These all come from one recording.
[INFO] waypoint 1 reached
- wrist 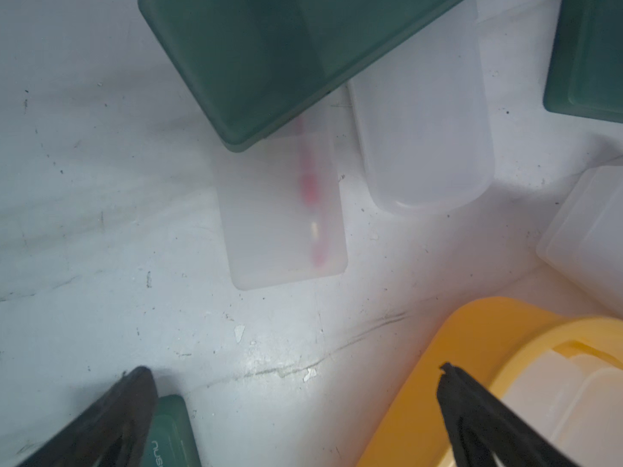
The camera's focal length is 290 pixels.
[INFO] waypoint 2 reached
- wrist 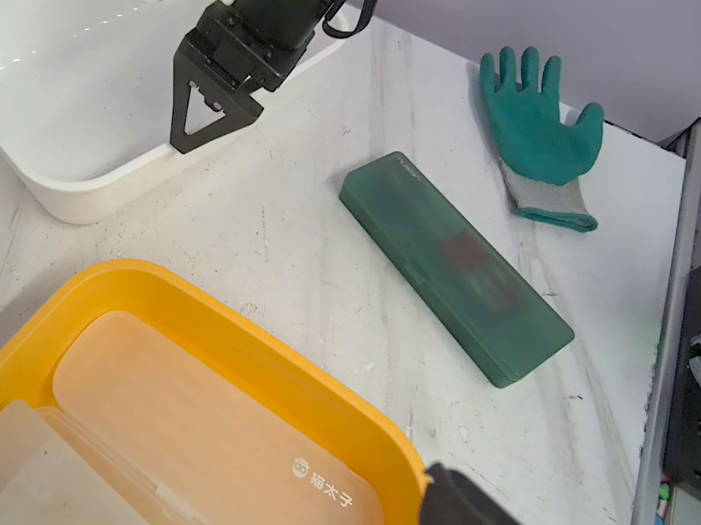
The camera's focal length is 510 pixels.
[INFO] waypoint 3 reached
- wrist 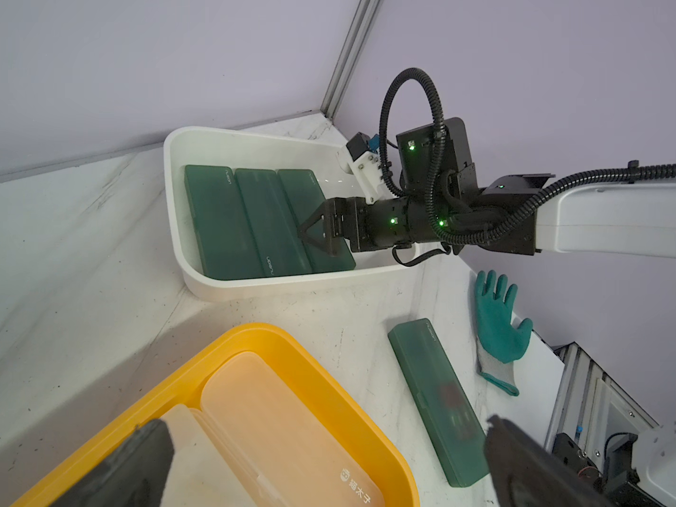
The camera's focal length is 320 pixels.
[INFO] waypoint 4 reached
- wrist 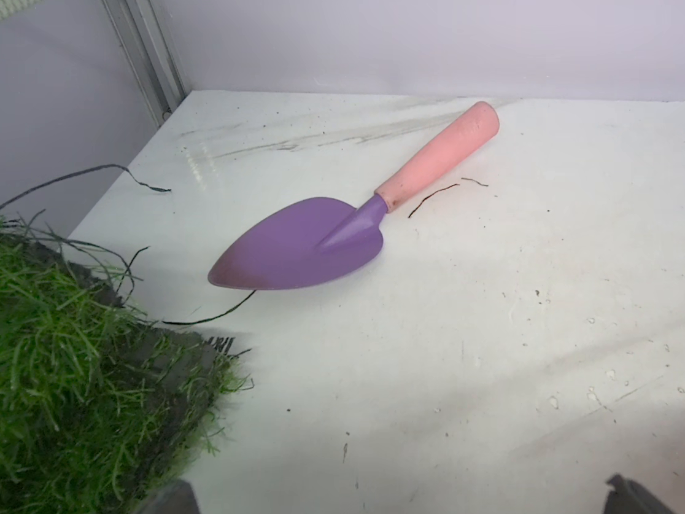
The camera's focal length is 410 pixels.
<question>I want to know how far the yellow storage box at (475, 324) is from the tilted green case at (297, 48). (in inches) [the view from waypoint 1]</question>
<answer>Around 6 inches.</answer>
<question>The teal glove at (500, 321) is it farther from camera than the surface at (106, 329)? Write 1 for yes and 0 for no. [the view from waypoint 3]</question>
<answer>1</answer>
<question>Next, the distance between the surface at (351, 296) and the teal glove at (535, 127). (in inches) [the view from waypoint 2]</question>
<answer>Around 11 inches.</answer>
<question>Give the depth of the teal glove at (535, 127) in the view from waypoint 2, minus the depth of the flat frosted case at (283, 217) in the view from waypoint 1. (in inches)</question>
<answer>16 inches.</answer>
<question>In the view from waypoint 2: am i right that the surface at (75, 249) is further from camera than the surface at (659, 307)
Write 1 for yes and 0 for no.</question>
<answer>0</answer>
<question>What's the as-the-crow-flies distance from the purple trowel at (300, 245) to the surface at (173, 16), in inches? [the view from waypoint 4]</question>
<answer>Around 12 inches.</answer>
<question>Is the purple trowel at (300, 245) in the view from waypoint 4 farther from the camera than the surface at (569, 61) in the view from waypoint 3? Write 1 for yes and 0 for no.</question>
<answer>0</answer>
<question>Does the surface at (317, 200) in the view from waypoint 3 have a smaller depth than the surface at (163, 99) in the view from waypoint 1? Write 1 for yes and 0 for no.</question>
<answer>0</answer>
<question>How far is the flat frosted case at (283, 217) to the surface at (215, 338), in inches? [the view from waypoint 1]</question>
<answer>Around 3 inches.</answer>
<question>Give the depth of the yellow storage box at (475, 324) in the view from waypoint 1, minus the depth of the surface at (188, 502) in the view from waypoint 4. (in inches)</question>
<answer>3 inches.</answer>
